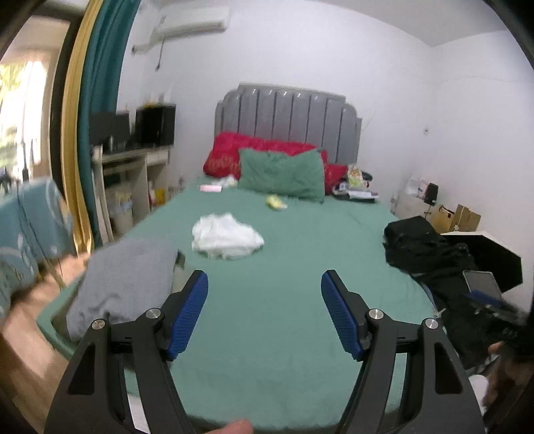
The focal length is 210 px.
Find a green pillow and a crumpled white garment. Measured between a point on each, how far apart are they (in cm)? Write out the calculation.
Green pillow: at (284, 174), depth ≈ 135.1 cm
Crumpled white garment: at (227, 235), depth ≈ 68.1 cm
Gap across the image ≈ 44.2 cm
Depth gap = 135.1 - 68.1 = 67.0 cm
Total distance = √(gap across the image² + depth gap²) = √(44.2² + 67.0²) = 80.3 cm
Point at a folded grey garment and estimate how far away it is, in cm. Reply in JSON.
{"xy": [123, 280], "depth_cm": 31.4}
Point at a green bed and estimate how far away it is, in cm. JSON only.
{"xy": [294, 267], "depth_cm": 64.9}
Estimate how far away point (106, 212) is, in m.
1.254
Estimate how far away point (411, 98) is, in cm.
157.2
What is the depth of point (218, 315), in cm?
44.2
